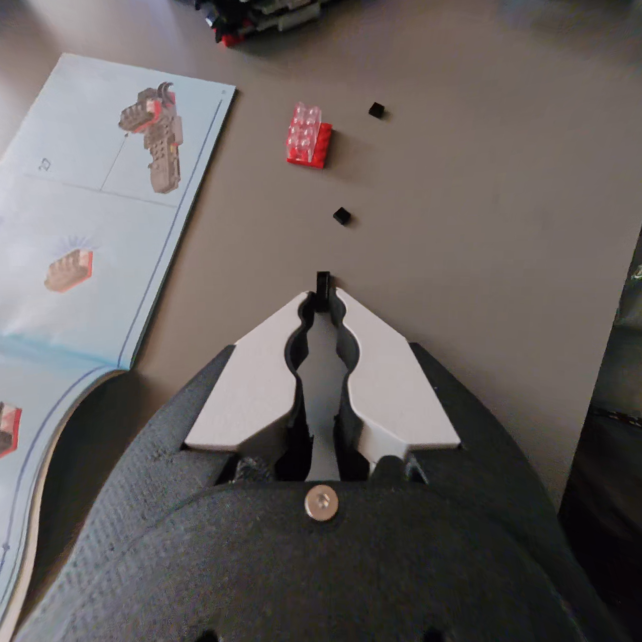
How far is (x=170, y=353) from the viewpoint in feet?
0.482

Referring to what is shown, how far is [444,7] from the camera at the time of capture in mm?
206

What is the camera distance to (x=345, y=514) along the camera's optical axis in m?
0.049

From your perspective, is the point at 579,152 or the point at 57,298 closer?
the point at 57,298

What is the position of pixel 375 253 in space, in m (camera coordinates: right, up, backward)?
(0.033, 0.041, -0.162)

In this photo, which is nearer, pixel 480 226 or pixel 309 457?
pixel 309 457

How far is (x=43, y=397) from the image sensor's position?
0.374 feet

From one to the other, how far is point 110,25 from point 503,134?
0.291 meters

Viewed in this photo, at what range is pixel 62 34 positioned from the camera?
19.4cm

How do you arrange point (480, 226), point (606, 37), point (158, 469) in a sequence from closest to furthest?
point (158, 469) → point (480, 226) → point (606, 37)

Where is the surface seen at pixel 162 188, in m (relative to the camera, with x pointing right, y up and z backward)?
(-0.098, 0.082, -0.167)

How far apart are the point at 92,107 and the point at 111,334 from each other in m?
0.158

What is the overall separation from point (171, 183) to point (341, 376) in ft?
0.518

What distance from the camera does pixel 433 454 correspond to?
2.46 inches

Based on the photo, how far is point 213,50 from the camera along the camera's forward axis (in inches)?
7.63

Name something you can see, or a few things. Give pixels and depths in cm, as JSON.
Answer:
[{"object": "grey table", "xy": [451, 208], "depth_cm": 16.9}, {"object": "red plate", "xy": [323, 148], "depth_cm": 17.1}, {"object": "open instruction booklet", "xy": [104, 191], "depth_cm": 16.6}]

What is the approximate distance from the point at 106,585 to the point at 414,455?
0.193 feet

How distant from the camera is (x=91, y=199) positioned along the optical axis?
0.165m
